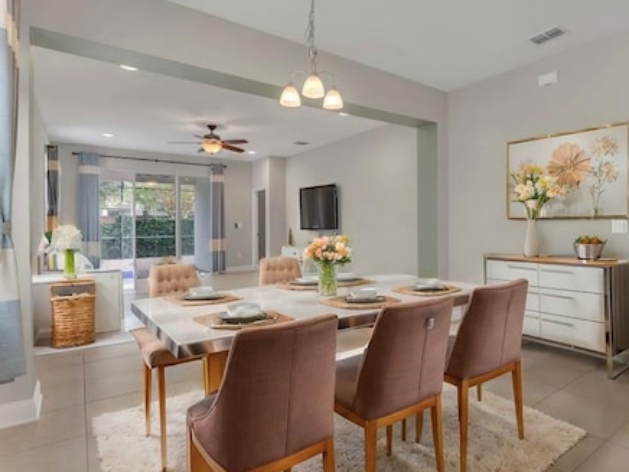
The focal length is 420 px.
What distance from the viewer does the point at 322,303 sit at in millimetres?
2245

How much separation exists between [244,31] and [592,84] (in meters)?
3.02

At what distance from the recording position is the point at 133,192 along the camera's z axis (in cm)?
913

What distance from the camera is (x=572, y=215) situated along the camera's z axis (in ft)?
11.8

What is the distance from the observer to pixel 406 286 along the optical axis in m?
2.77

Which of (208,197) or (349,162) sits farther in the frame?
(208,197)

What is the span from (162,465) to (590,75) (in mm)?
4264

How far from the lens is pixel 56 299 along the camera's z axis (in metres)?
4.42

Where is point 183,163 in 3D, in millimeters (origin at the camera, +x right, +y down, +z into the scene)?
(-2762, -1567, 9378)

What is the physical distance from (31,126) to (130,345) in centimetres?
230

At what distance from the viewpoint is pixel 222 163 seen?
983 cm

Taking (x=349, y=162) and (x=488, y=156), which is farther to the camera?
(x=349, y=162)

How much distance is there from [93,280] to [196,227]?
17.3ft

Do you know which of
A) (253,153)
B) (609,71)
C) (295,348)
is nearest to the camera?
(295,348)

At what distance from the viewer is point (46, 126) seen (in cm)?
689

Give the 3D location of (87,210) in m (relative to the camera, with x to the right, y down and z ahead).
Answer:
(-4.23, -0.50, 8.44)

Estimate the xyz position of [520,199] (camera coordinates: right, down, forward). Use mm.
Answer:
(1942, -341, 3748)

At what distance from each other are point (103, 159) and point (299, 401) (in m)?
8.53

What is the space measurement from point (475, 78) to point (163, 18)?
3.10m

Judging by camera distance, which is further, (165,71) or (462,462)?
(165,71)

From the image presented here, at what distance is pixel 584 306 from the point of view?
3.15 meters

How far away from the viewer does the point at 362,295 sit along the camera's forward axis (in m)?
2.31

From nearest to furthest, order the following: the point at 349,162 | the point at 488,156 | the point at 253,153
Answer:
the point at 488,156 → the point at 349,162 → the point at 253,153
